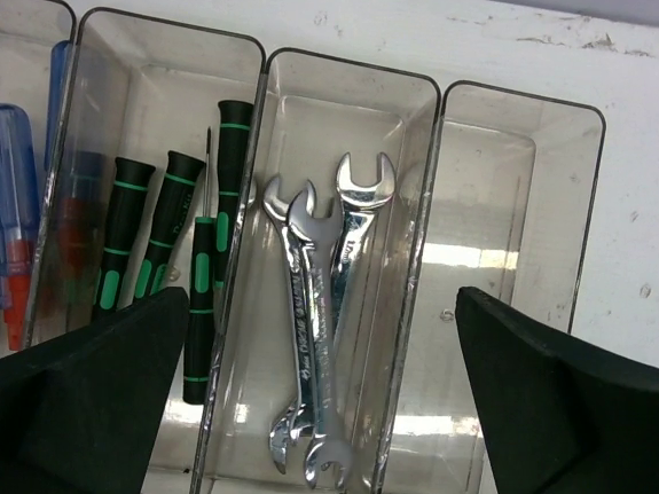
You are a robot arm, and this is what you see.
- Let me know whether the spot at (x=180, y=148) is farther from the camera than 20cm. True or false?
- true
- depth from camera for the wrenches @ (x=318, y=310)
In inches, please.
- 9.5in
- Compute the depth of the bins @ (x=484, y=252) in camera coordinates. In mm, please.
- 254mm
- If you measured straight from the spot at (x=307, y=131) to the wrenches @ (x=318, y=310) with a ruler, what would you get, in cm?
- 9.7cm
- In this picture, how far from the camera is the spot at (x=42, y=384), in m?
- 0.078m
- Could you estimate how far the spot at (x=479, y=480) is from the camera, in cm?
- 25.8cm
